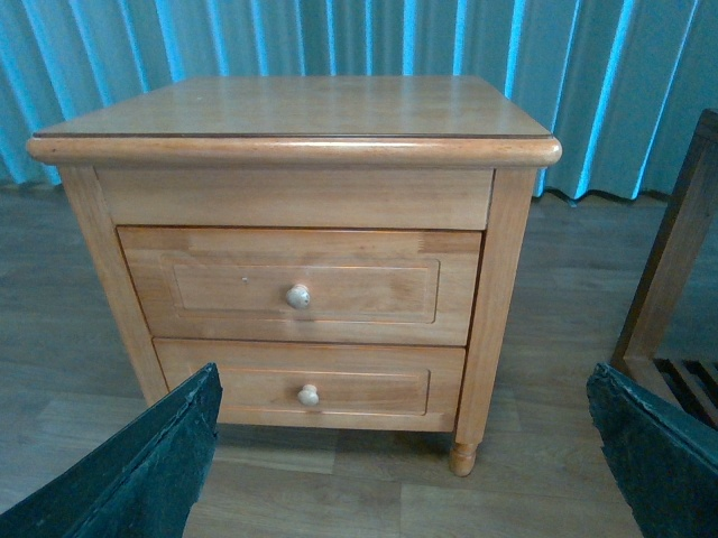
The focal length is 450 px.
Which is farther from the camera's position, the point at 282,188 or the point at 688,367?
the point at 688,367

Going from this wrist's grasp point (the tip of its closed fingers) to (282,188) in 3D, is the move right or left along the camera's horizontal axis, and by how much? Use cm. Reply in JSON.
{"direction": "left", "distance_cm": 8.1}

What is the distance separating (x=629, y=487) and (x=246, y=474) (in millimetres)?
657

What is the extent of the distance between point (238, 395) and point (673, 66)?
1.35 m

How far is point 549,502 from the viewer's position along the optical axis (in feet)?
1.99

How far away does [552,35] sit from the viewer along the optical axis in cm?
120.2

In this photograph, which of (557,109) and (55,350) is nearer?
(55,350)

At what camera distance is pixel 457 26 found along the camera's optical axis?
121.8 cm

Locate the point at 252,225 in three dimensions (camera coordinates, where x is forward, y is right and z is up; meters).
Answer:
(0.441, -0.106, 0.048)

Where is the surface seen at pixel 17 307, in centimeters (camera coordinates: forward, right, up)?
(101.7, -78.8, -7.7)

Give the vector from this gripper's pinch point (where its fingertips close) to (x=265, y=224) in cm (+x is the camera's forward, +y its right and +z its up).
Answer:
(33.9, -10.1, 7.1)

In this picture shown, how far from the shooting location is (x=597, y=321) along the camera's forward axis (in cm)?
93.8

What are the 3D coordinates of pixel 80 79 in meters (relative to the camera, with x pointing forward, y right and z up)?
(1.450, -0.918, 0.642)

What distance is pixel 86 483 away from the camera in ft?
0.21

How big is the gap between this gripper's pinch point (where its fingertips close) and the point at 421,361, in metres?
0.43

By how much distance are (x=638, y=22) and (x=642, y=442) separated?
1463 mm

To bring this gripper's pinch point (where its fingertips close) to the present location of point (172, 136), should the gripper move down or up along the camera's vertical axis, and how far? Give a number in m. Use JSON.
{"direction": "up", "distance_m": 0.146}

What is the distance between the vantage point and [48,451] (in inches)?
27.24

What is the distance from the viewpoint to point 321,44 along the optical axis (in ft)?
4.20

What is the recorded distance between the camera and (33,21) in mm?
1358

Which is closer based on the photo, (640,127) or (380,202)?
(380,202)

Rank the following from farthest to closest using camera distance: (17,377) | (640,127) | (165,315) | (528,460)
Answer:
(640,127) > (17,377) > (528,460) > (165,315)

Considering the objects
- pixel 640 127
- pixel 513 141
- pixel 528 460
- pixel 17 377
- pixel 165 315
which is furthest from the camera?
pixel 640 127

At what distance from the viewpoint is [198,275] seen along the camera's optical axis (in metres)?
0.47

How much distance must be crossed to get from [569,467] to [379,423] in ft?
0.99

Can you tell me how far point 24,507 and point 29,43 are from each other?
72.73 inches

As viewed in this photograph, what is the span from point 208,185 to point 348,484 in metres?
0.46
